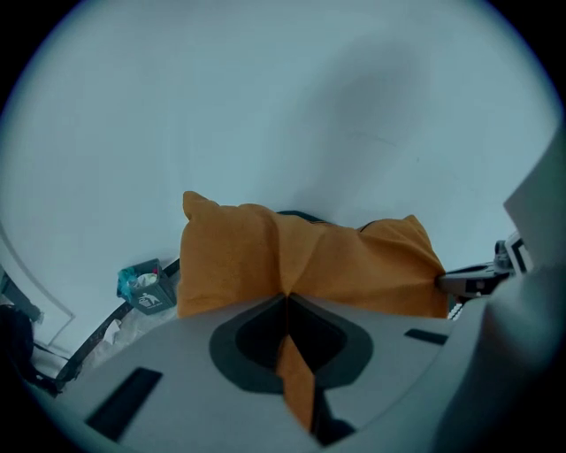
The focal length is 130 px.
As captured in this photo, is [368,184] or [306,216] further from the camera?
[306,216]

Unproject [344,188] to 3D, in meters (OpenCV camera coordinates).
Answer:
(0.182, -0.113, 0.372)

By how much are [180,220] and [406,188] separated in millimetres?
1028

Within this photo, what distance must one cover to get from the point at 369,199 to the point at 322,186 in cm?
14.8

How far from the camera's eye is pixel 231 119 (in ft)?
1.26

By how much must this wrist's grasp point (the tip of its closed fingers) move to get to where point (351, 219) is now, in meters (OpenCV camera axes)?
(0.212, -0.075, 0.297)

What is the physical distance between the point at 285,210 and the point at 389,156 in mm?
370

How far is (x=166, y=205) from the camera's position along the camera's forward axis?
1.892 feet

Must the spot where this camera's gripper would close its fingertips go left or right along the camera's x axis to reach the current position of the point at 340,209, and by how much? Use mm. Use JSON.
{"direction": "right", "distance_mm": 172}

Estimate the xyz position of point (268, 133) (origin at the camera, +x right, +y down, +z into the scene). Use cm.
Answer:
(-4.9, -29.7, 37.1)

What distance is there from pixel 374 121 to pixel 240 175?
47.2 cm

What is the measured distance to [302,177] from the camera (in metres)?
0.41

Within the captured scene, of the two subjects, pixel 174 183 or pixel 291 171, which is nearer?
pixel 291 171

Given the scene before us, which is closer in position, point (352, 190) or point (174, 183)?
point (352, 190)

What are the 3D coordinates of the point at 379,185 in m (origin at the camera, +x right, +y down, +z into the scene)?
(0.275, -0.118, 0.325)

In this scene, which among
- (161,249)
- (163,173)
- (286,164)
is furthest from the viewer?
(161,249)

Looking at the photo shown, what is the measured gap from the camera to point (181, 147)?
50.3cm

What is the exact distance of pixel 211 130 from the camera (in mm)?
427

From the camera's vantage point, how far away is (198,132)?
44.7 centimetres

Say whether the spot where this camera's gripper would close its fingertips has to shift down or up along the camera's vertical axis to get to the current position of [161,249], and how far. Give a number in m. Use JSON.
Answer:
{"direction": "down", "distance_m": 0.081}

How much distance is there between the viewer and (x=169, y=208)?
1.950 feet

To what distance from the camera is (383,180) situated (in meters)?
0.32

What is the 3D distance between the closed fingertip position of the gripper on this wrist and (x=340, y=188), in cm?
35.5

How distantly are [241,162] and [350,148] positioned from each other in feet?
1.20

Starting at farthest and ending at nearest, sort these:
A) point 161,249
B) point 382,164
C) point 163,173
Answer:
point 161,249 → point 163,173 → point 382,164

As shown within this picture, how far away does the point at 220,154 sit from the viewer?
0.47 meters

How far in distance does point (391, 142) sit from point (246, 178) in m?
0.48
